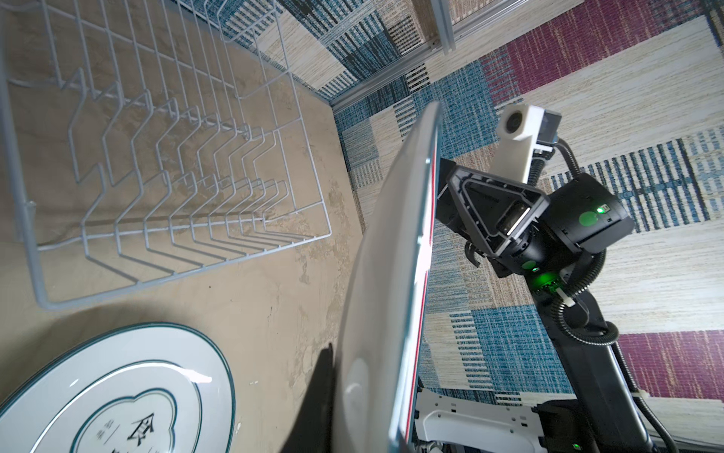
In this photo, of the surface at (514, 324) and the surface at (123, 143), the one closer to the camera is the surface at (123, 143).
In this photo, of the surface at (374, 85) and the surface at (60, 373), the one closer to the camera is the surface at (60, 373).
In this photo, of the surface at (112, 300) and the surface at (279, 312), the one closer to the camera is the surface at (112, 300).
Measured in 3D, the distance from the surface at (112, 300) to the surface at (60, 373) is 7.1 cm.
In the real scene, the surface at (514, 324) and the surface at (123, 143) are separated by 86.6 cm, point to point.
The real-world distance between the surface at (374, 85) and the surface at (296, 290) is approximately 62.1 cm.
The distance from the camera to the surface at (296, 290) comes out to 49.2 cm.
